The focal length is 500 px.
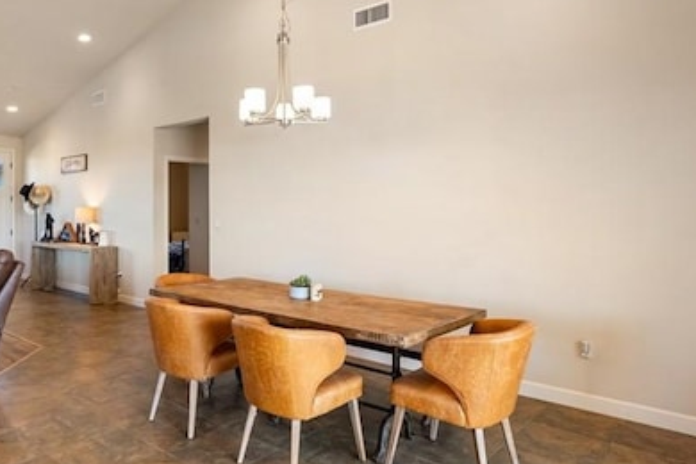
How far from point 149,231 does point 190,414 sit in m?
4.16

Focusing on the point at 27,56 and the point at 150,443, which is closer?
the point at 150,443

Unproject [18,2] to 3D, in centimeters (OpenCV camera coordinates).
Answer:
(-371, -259, 509)

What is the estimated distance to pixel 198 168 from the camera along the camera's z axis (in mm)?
8404

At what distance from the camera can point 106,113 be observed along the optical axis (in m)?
7.14

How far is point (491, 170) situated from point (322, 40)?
2068 millimetres

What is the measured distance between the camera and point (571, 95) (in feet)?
12.3

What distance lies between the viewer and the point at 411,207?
14.4ft

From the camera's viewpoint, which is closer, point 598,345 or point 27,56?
point 598,345

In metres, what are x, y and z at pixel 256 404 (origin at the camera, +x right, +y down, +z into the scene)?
(-0.51, 0.93, 2.69)

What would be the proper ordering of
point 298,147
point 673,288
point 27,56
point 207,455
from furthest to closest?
point 27,56 → point 298,147 → point 673,288 → point 207,455

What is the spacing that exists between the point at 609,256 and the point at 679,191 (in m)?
0.56

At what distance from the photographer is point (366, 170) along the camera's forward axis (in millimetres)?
4595

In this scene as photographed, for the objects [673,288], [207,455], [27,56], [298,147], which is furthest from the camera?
[27,56]

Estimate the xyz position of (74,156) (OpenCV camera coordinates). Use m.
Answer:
(-4.59, -1.27, 7.74)

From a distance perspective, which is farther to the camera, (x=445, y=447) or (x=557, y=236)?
(x=557, y=236)

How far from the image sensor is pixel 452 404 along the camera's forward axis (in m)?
2.60

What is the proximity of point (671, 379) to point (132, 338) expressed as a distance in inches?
182

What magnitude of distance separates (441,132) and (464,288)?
1267 millimetres

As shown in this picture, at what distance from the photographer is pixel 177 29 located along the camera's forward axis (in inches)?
239

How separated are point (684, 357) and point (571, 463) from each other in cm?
111

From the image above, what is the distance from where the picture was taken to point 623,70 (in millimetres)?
3586

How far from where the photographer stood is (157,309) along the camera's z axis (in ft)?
9.82
